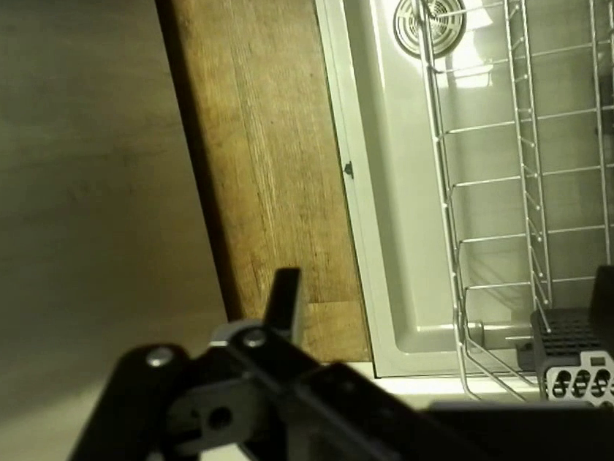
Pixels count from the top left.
If I'm looking through this camera, how far away is the point at <353, 274>?
(a) 92 centimetres (b) 140 centimetres

a

I want to know how far the point at <254, 212> is from the camera.
(a) 47 centimetres (b) 96 centimetres (c) 193 centimetres

b

In this picture, how far from the camera is the point at <41, 216>?
(a) 59 centimetres (b) 39 centimetres (c) 135 centimetres (d) 89 centimetres

a

Tell me the distance from the camera to the point at <539, 279>.
(a) 64 centimetres (b) 125 centimetres (c) 245 centimetres (d) 33 centimetres

a

Tell me how far into the scene the point at <504, 416> sits, measured from the camera.
(a) 19 centimetres (b) 9 centimetres

b

Which is nearer to the camera, would you say: the point at <373, 255> or the point at <242, 243>?
(a) the point at <242, 243> (b) the point at <373, 255>

b

